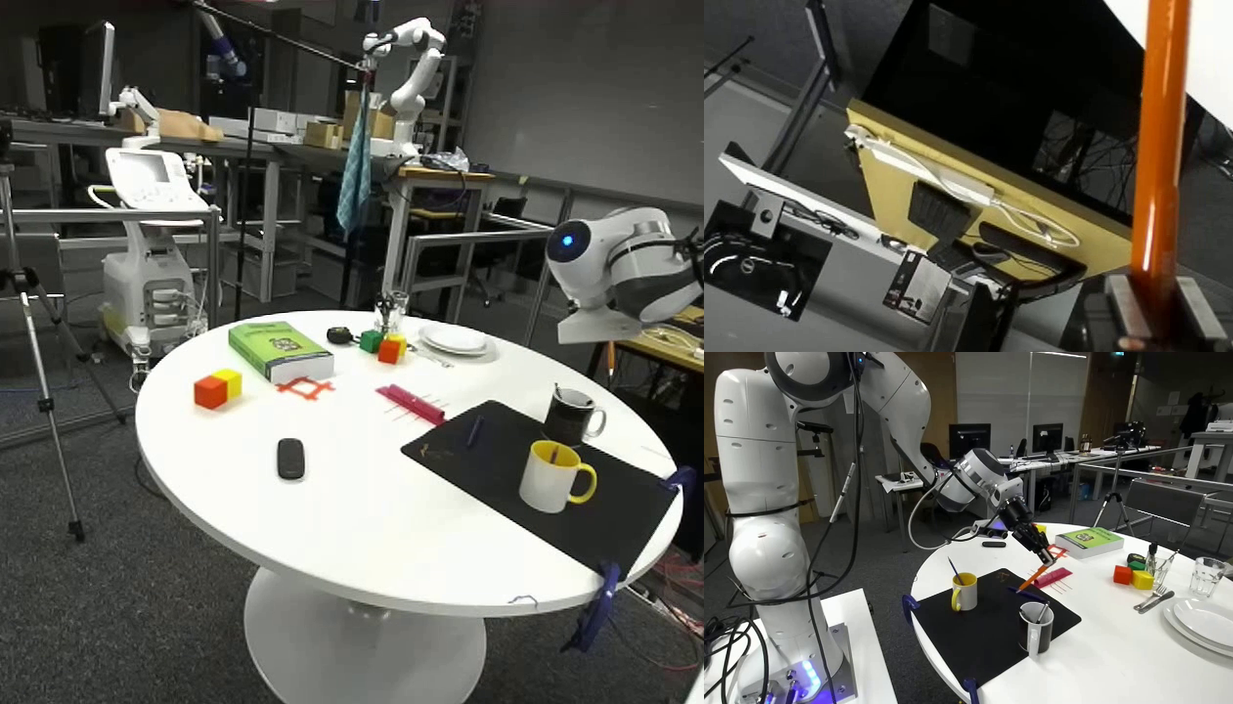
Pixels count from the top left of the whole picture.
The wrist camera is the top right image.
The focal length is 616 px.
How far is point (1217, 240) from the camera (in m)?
3.153
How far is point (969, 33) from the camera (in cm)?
120.7
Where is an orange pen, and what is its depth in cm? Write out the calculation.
Position in the image: (1164, 117)
Endpoints: (1138, 129), (1184, 132)
Apparent size = √((1184 - 1138)² + (132 - 129)²) = 46 px
Physical size ≈ 1.1 cm
Distance = focal length · physical size / apparent size = 616 · 1.1 / 46 = 14.7 cm
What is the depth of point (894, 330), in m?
3.667
